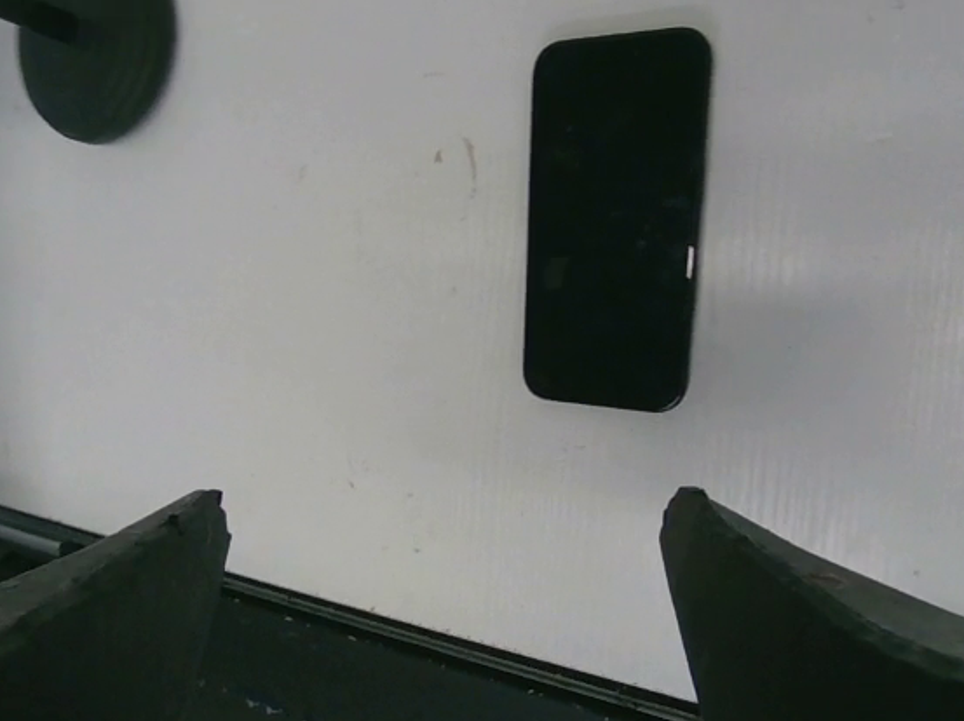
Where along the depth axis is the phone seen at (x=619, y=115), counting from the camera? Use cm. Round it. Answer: 30 cm
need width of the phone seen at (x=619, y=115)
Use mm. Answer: 71 mm
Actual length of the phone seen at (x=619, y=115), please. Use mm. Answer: 150 mm
